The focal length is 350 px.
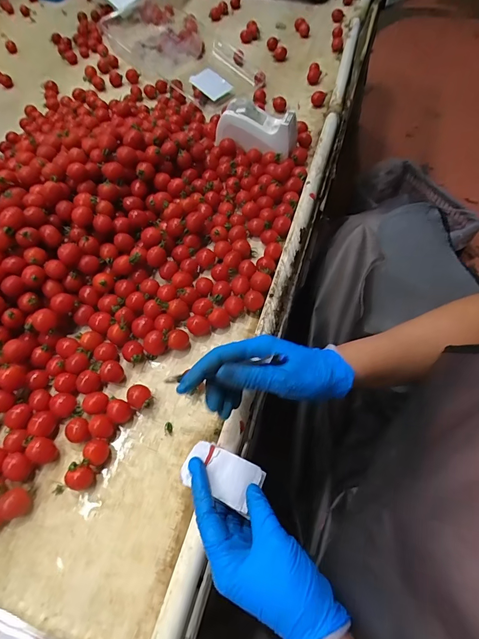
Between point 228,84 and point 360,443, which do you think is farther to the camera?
point 228,84

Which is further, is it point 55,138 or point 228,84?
point 228,84

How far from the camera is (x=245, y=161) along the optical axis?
62.4 centimetres

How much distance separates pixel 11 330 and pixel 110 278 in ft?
0.462

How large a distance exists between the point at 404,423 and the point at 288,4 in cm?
119.3

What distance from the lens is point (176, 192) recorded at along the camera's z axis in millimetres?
575

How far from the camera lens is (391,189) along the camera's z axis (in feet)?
5.247

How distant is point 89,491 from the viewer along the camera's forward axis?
392 mm

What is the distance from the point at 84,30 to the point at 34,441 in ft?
3.563

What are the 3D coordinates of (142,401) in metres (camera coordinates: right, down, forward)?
(-0.115, 0.097, 0.419)

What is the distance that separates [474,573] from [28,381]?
18.14 inches

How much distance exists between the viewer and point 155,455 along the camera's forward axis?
0.408 metres

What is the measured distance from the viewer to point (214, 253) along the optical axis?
1.739ft

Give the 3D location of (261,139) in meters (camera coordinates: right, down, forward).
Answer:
(0.038, -0.320, 0.631)

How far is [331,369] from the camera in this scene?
0.328m

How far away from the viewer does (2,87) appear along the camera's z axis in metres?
0.848

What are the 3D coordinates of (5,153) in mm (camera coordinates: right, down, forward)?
(-463, -327, 700)

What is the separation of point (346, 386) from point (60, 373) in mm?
344

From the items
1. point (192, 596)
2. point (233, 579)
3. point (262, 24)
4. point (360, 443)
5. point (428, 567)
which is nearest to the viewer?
point (428, 567)

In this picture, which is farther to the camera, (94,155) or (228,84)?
(228,84)

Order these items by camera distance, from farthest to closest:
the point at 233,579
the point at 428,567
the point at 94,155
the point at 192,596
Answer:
the point at 94,155 > the point at 192,596 > the point at 233,579 > the point at 428,567

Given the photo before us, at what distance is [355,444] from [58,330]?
1.337ft

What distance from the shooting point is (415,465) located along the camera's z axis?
10.69 inches
